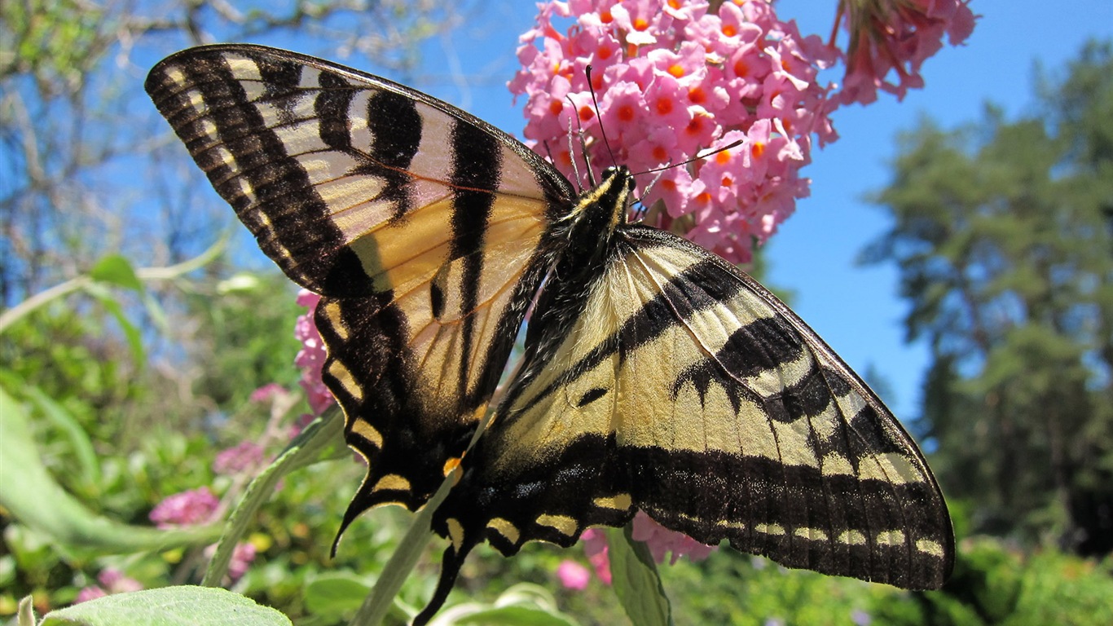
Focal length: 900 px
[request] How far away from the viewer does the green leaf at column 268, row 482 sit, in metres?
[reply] 0.083 meters
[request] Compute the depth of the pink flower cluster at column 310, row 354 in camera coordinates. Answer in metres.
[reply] 0.095 meters
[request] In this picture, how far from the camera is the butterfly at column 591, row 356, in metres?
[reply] 0.091 meters
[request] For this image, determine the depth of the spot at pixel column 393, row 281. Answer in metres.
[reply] 0.089 meters
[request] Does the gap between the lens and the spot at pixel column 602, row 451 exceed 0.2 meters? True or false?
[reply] false
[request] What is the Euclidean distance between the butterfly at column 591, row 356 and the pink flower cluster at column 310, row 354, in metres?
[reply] 0.030 meters
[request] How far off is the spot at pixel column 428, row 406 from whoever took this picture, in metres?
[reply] 0.090 meters
